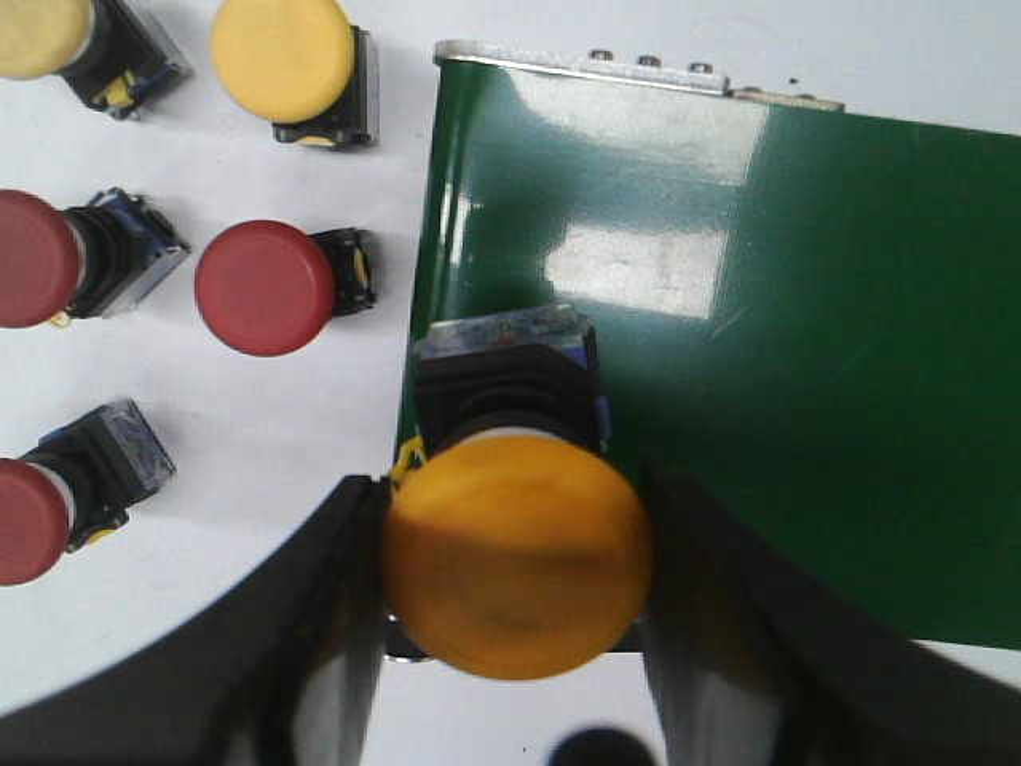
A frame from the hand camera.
- Toward the yellow button at column 281, row 51, does the red button at column 264, row 278 need to move up or down in the image? Return JSON.
- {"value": "up"}
- Would you say the red button at column 264, row 278 is wider than 8.7 centimeters? Return JSON.
- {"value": false}
